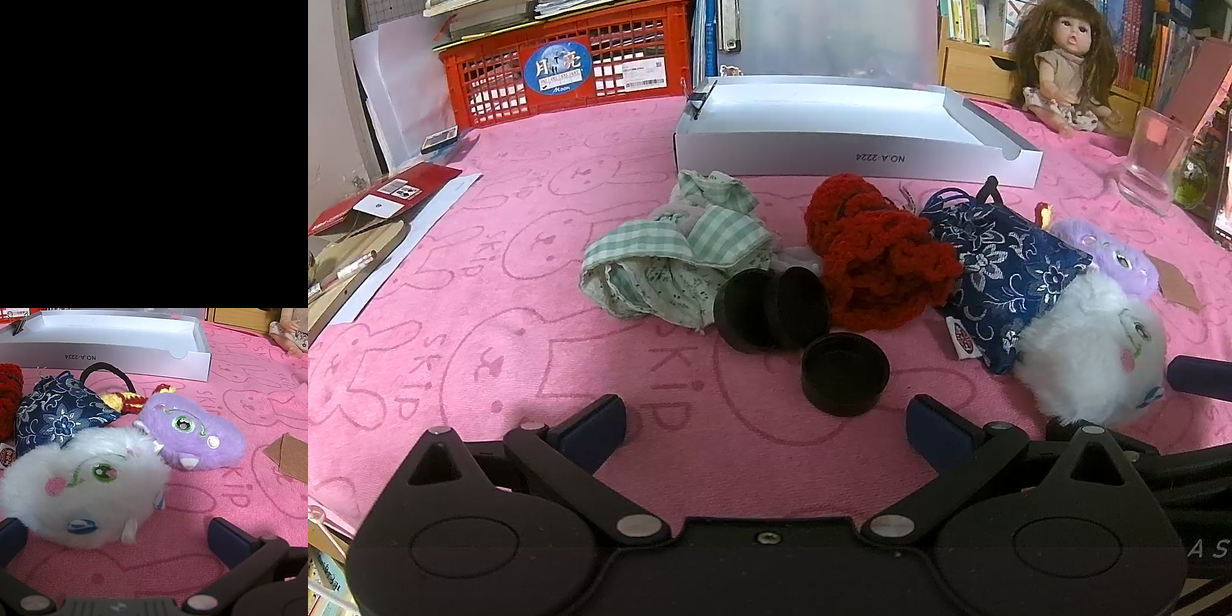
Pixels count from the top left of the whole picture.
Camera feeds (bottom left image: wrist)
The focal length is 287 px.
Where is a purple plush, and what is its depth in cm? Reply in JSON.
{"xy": [192, 434], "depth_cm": 17.6}
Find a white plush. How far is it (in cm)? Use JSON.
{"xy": [85, 484], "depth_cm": 13.1}
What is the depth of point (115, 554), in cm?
14.3
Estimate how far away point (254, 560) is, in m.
0.072
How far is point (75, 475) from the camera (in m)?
0.134
